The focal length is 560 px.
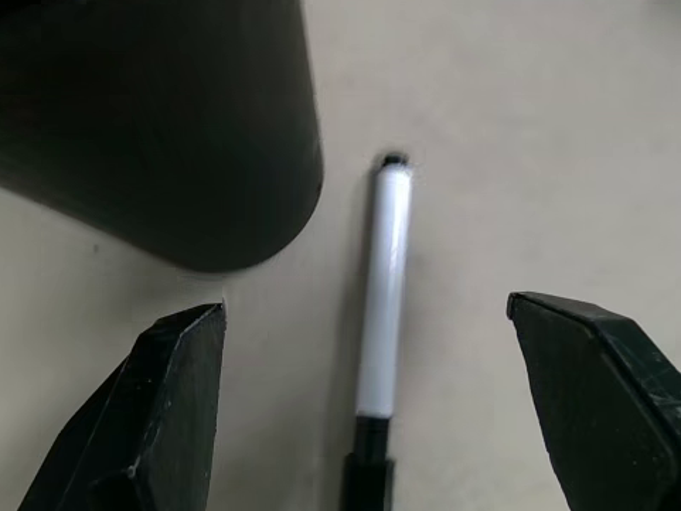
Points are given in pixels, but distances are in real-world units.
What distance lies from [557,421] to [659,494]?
0.077 feet

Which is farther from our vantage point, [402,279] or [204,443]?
[402,279]

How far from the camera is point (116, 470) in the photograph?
0.196ft

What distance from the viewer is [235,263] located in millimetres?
153

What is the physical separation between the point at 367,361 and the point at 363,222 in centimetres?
3.9

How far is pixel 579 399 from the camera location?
3.19 inches

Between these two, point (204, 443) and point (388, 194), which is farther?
point (388, 194)

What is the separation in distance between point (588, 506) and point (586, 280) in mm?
80

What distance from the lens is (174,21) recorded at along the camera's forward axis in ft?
0.211

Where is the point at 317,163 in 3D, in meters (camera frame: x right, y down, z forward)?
(-0.006, -0.025, 0.150)

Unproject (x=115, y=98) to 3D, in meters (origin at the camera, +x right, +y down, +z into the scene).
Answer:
(-0.028, -0.020, 0.068)

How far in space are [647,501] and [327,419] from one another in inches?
3.54

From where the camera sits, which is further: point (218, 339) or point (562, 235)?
point (562, 235)

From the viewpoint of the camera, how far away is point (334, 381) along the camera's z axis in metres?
0.149

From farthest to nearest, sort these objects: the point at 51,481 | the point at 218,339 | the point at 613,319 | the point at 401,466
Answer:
1. the point at 401,466
2. the point at 218,339
3. the point at 613,319
4. the point at 51,481

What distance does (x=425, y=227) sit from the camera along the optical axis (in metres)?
0.154

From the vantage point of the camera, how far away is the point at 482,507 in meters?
0.135

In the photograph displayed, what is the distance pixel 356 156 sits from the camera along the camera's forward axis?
6.34 inches

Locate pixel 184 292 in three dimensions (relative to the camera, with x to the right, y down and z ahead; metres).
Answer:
(-0.045, 0.011, 0.159)

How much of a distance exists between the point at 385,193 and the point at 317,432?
66 mm

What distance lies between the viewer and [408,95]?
0.536 ft

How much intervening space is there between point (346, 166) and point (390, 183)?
14 mm

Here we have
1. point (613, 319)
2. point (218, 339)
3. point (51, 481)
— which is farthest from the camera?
point (218, 339)
